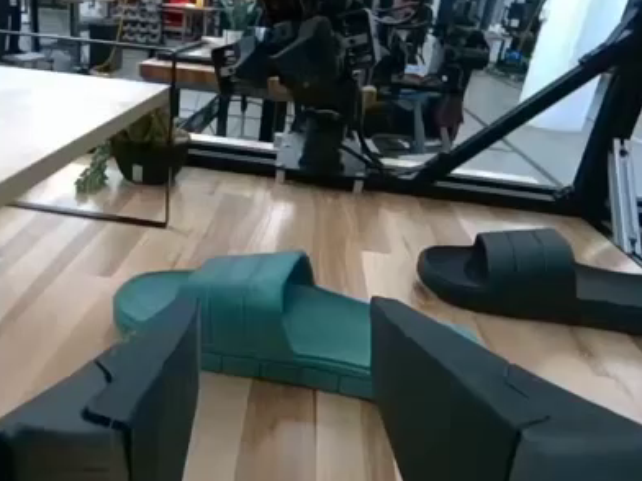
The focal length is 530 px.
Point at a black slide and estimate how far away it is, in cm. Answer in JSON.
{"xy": [515, 275], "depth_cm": 45.8}
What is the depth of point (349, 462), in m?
0.305
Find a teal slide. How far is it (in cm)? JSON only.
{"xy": [285, 331], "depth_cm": 35.1}
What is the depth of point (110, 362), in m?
0.074
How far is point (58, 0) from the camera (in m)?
4.847
